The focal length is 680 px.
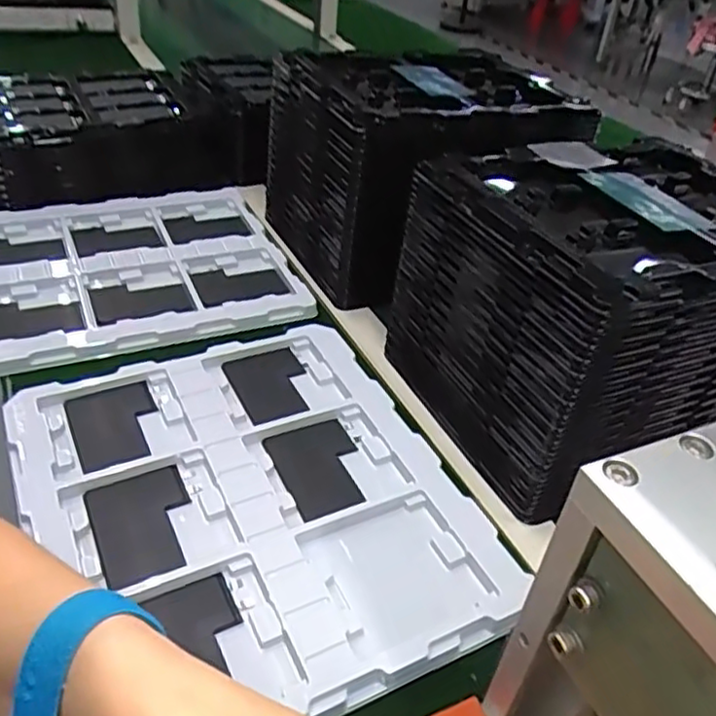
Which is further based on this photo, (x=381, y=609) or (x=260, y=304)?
(x=260, y=304)

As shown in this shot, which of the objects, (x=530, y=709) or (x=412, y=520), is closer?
(x=530, y=709)

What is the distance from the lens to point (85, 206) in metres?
0.775

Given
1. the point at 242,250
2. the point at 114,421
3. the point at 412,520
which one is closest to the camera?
the point at 412,520

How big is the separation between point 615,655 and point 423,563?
0.792 ft

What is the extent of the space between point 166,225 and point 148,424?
0.344 meters

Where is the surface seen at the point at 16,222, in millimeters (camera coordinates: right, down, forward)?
(-374, -149, 741)

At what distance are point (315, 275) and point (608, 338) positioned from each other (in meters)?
0.369

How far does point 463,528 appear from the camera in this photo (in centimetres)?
46.0

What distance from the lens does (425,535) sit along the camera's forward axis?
1.505 feet

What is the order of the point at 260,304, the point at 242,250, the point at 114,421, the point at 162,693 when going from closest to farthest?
the point at 162,693, the point at 114,421, the point at 260,304, the point at 242,250

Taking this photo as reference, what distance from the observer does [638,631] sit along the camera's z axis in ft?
0.621

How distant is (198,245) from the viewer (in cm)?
73.4

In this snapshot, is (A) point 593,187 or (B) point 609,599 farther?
(A) point 593,187

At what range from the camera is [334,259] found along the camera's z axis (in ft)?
2.237

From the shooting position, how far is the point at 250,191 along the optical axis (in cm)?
84.1

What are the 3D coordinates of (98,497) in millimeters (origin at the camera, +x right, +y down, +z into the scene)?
(-179, 96, 467)

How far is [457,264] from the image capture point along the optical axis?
499 mm

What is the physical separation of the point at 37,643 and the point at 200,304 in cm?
47.2

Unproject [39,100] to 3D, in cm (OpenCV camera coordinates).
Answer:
(-41.7, -33.7, 88.6)

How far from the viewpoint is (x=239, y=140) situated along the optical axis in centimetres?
88.2

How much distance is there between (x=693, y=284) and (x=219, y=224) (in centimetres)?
55.6

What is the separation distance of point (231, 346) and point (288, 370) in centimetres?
5.8
